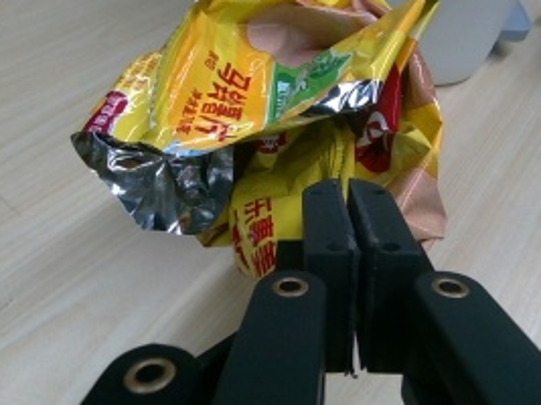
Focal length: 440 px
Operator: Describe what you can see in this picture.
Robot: Black gripper jaws with brass-coloured rings at their joints are in front of crumpled, mostly yellow snack packaging with red Chinese lettering and a shiny silver lining, on a pale wood-grain surface with part of a whitish object behind.
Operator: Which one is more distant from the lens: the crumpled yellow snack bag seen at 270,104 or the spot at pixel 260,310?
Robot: The crumpled yellow snack bag seen at 270,104.
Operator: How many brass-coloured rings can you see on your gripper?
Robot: There are three brass-coloured rings visible on the gripper.
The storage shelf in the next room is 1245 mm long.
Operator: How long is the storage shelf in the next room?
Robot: The storage shelf in the next room is 1245 mm long.
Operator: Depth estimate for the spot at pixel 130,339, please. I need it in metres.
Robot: 0.196m.
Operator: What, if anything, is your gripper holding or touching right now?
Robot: Possibly touching crumpled yellow packaging
